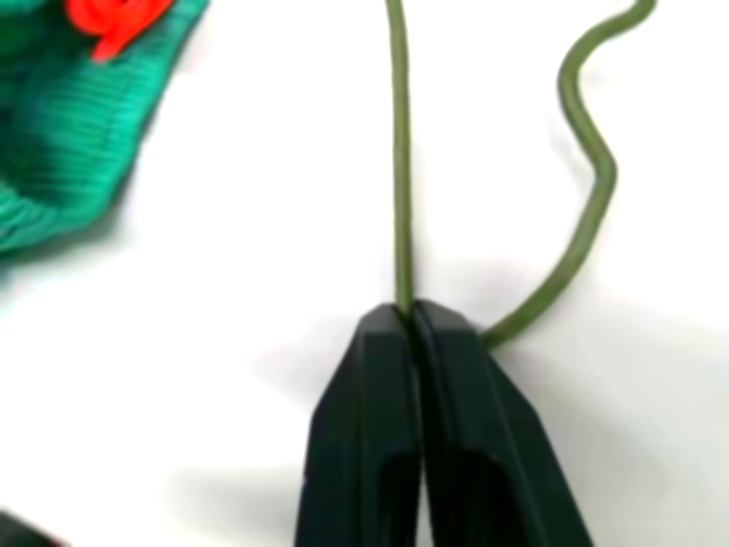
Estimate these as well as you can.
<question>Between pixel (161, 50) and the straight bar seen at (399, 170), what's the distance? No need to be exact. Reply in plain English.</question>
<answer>About 68 mm apart.</answer>
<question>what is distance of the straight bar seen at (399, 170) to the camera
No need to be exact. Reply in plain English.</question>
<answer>Close to 96 mm.</answer>
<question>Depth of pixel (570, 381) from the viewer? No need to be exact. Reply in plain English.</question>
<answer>Roughly 87 mm.</answer>
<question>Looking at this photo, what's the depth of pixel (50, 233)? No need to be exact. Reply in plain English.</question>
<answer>101 mm.</answer>
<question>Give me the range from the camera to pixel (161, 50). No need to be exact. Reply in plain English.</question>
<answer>That's 110 mm.</answer>
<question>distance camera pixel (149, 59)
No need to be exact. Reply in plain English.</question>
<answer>110 mm.</answer>
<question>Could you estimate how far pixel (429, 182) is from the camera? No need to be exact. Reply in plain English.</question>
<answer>It's about 95 mm away.</answer>
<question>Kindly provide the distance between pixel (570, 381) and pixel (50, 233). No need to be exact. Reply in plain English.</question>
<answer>Around 116 mm.</answer>
